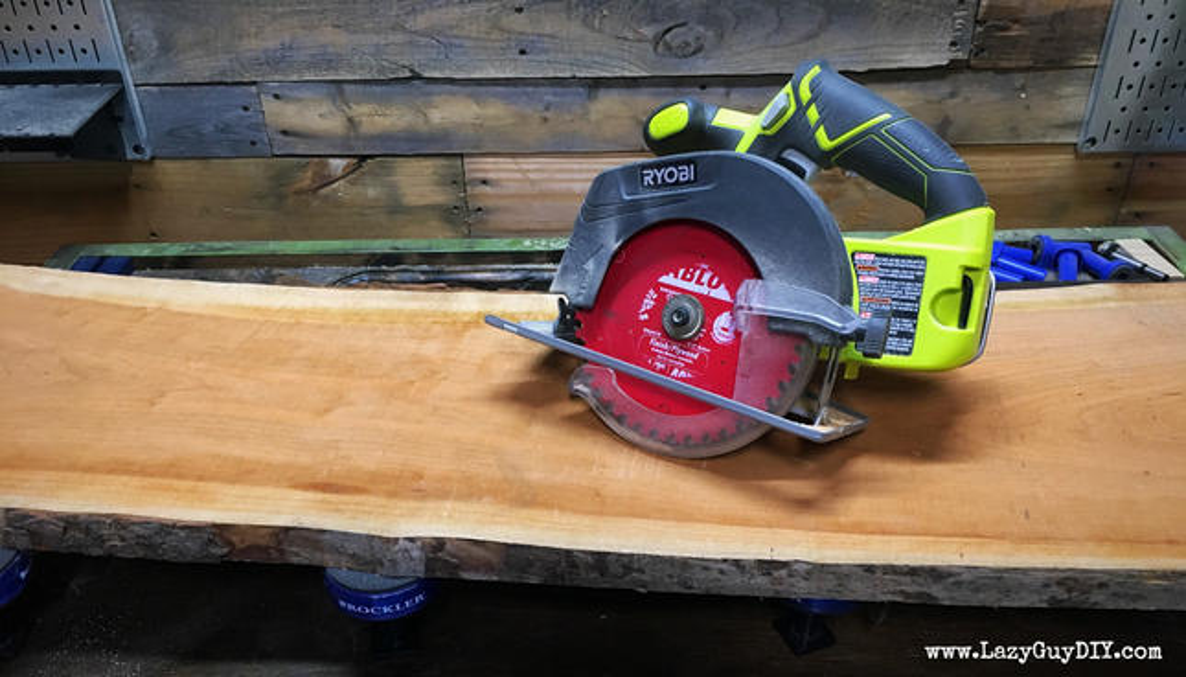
- Ignore everything else; how wide is the ryobi circular saw at <765, 271>?
- 12.8 inches
- Could you tell me how long the blade guard lever is in the real world?
- 3.7 inches
- So how far away from us is the ryobi circular saw at <765, 271> in this picture?
- 25.5 inches
- Could a parallel gripper set to 5 inches close around the black rubber grip at <872, 142>? Yes or no?
- yes
